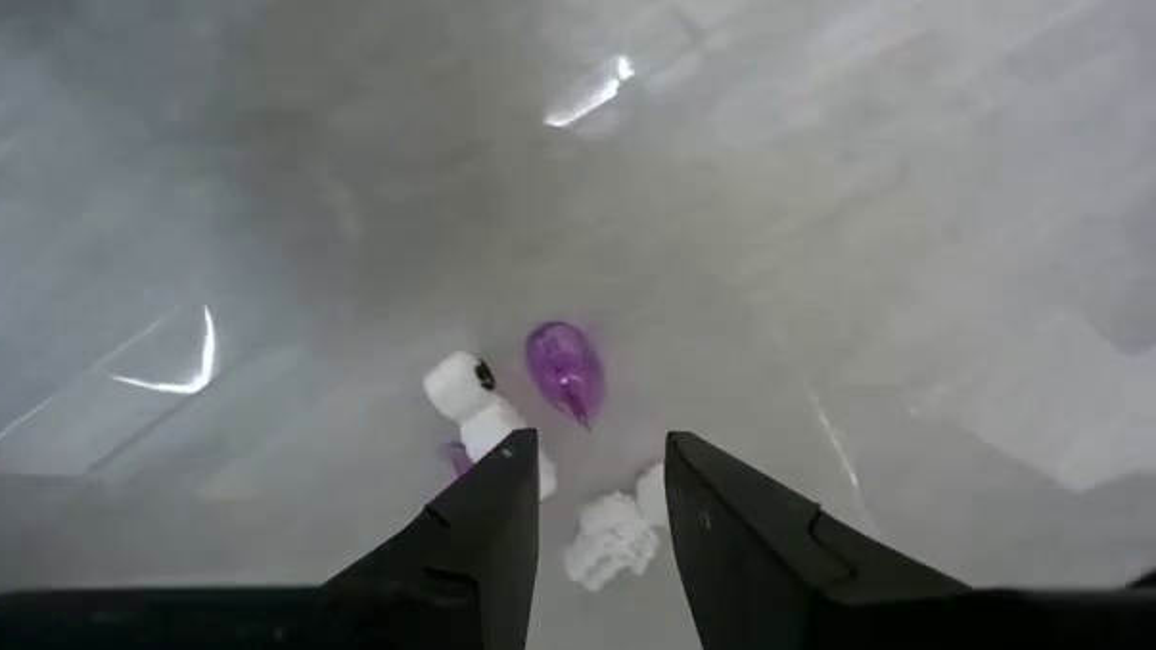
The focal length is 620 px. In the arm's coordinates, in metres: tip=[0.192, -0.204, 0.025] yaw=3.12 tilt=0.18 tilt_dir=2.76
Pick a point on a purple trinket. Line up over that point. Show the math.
Purple trinket: at (562, 367)
Going straight down, the gripper lands at: (570, 378)
Gap right in the image ≈ -0.002 m
Gap up in the image ≈ 0.003 m
Image right, in the arm's axes = (cos(yaw), sin(yaw)) = (cos(3.12), sin(3.12)) = (-1.000, 0.022)
Image up, in the arm's axes = (-sin(yaw), cos(yaw)) = (-0.022, -1.000)
Move = gap right * image right + gap up * image up = -0.002 * (-1.000, 0.022) + 0.003 * (-0.022, -1.000) = (0.002, -0.003) m
Target = tip + move = (0.192, -0.204) + (0.002, -0.003) = (0.194, -0.207) m
Distance to move = sqrt(0.002^2 + (-0.003)^2) = 0.004 m
Lined up before moving (within 0.02 m)? 0.004 < 0.02, so yes
